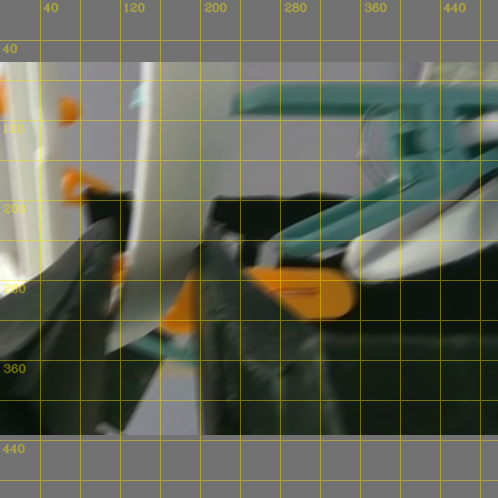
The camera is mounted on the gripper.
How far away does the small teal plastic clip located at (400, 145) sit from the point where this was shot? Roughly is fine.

roughly 150 mm

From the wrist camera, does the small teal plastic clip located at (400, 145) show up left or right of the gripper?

right

